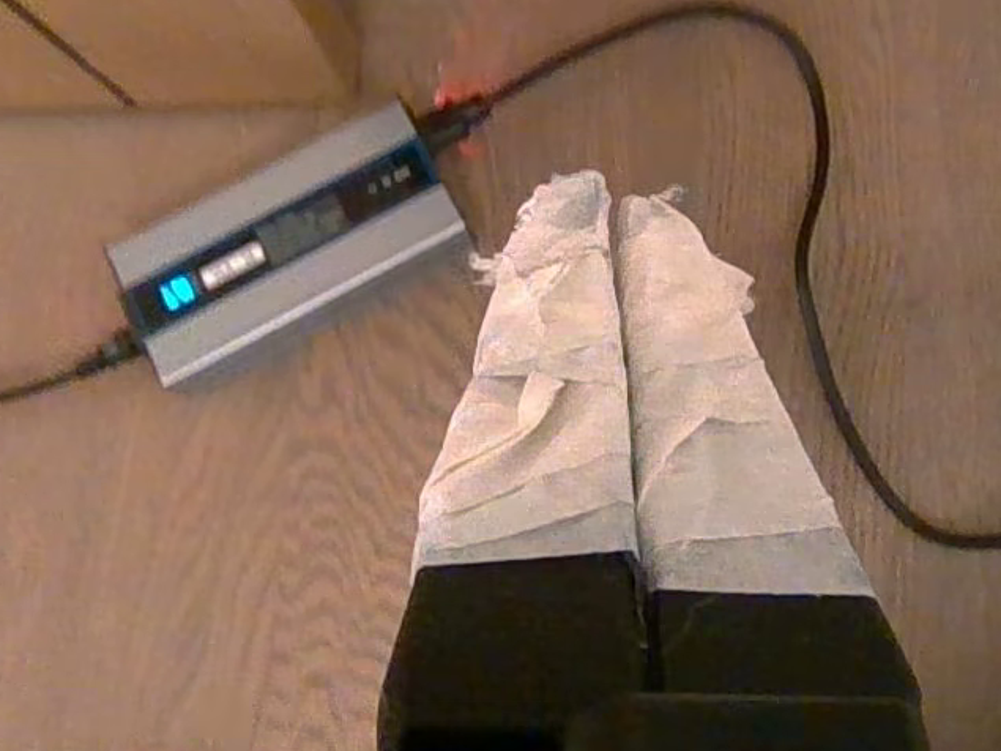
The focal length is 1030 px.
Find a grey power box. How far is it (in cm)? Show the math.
Position in the image: (245, 267)
Opposite edges: (132, 328), (434, 169)
Size in the image = √((434 - 132)² + (328 - 169)²) = 341 px
Physical size ≈ 21.6 cm
Depth = focal length · physical size / size in the image = 1030 · 21.6 / 341 = 65.2 cm
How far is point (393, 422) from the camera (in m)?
0.675
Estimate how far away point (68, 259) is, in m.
0.728
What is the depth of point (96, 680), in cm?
65.6
